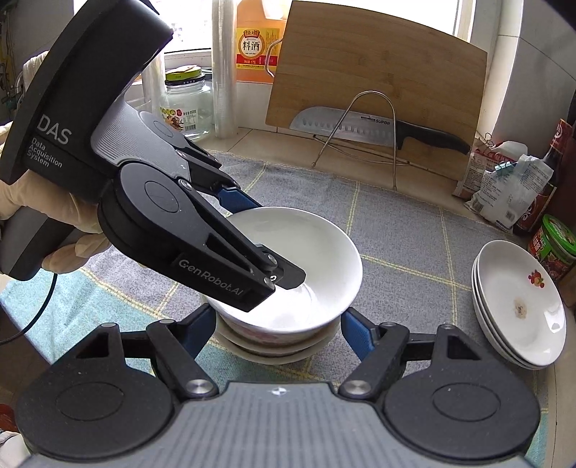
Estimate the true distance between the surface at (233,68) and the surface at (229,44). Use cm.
5.2 centimetres
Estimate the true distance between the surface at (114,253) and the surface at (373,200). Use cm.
36.9 centimetres
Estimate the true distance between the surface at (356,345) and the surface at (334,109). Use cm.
37.6 centimetres
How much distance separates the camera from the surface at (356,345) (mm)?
113 millimetres
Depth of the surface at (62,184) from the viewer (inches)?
2.9 inches
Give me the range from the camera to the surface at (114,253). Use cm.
28.7 centimetres
